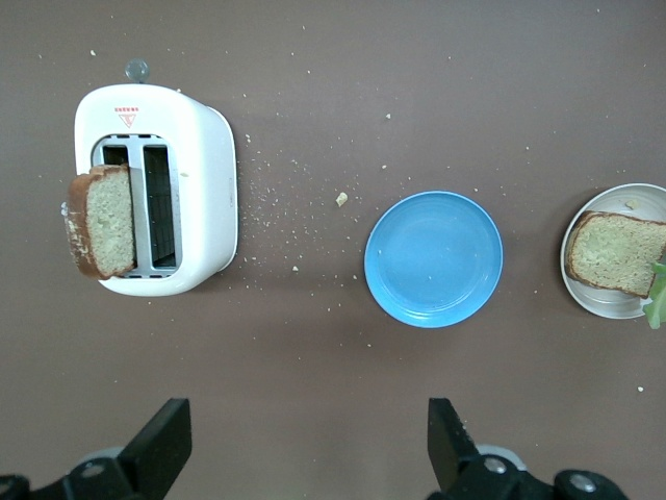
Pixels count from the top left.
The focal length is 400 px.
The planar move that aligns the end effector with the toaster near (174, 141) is sixteen centimetres left and sixteen centimetres up.
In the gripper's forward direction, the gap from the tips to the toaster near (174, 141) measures twenty-six centimetres.
